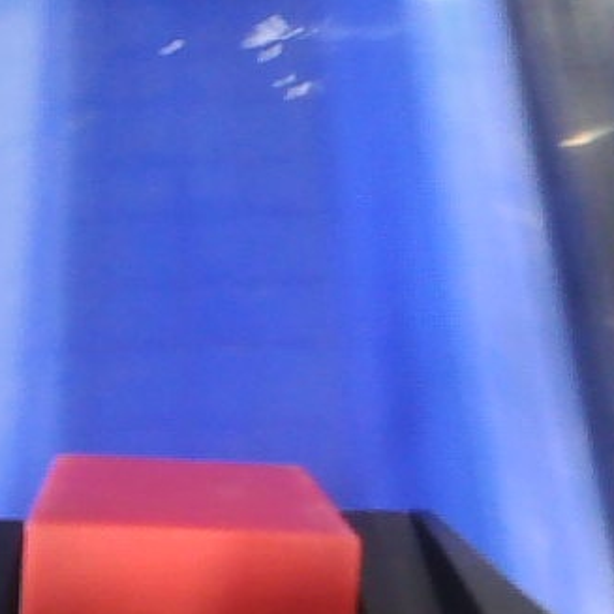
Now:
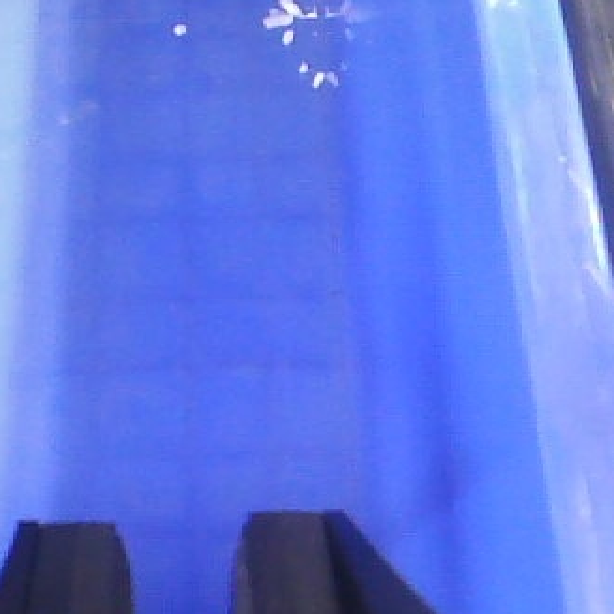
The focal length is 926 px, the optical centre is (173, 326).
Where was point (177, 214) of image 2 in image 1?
[172, 210]
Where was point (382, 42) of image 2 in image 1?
[358, 56]
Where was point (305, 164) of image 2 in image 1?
[289, 164]
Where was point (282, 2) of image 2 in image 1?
[272, 19]
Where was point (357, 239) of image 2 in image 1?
[337, 230]
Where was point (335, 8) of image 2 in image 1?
[315, 27]
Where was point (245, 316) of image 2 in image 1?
[235, 299]
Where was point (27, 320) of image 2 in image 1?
[35, 304]
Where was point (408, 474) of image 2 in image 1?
[385, 437]
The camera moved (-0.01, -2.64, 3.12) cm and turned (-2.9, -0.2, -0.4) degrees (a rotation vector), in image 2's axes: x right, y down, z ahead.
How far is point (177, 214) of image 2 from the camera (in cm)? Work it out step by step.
Same point in image 1: (172, 210)
Lens distortion: small
Without the rotation = (172, 210) rotated by (2.9, 0.2, 0.4) degrees = (176, 162)
Shift in y = 162 - 214 = -52 px
Pixels from centre = 162 - 326 = -164 px
Depth = (focal length × move down - pixels from centre × move ahead) / shift = (926 × (-2.64) - (-164) × 3.12) / (-52) = (-2444.64 - (-511.68)) / (-52) = -1932.96 / (-52) = 37.2 cm
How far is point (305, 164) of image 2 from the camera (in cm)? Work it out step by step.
Same point in image 1: (289, 164)
Lens distortion: small
Without the rotation = (289, 164) rotated by (2.9, 0.2, 0.4) degrees = (295, 116)
Shift in y = 116 - 164 = -48 px
Pixels from centre = 116 - 326 = -210 px
Depth = (focal length × move down - pixels from centre × move ahead) / shift = (926 × (-2.64) - (-210) × 3.12) / (-48) = (-2444.64 - (-655.2)) / (-48) = -1789.44 / (-48) = 37.3 cm
